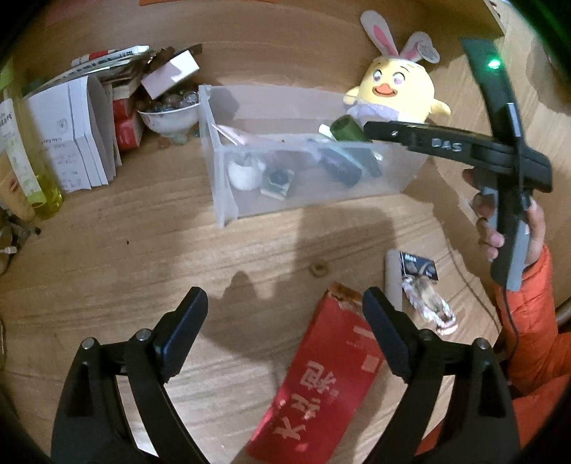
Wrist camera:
Which one is farther, camera-wise: the small black card at (417, 268) or the wrapper at (428, 307)? My answer is the small black card.
From where the camera is, is the red packet at (321, 385) the more distant one compared to the bowl at (167, 117)? no
Camera distance of the spot at (336, 317)? Use inches. It's roughly 5.0 in from the lens.
What's farther from the viewpoint: the spot at (246, 61) or the spot at (376, 172)? It's the spot at (246, 61).
Tell me the distance from the viewpoint to the spot at (441, 301). Use inches. 6.3 in.
